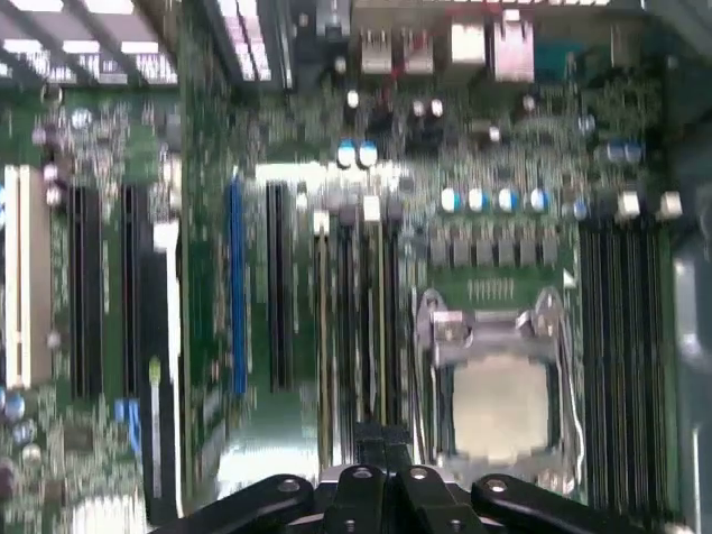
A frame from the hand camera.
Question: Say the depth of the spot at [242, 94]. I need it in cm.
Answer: Approximately 19.8 centimetres.

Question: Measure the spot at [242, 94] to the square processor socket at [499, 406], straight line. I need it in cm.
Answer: Roughly 18.0 centimetres.

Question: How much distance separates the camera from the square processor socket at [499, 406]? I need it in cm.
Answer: Around 19.5 centimetres.

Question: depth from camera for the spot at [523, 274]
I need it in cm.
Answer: 20.5 centimetres.

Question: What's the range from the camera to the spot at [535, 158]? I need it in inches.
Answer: Looks like 8.2 inches.

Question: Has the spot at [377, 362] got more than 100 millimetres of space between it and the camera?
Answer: Yes.

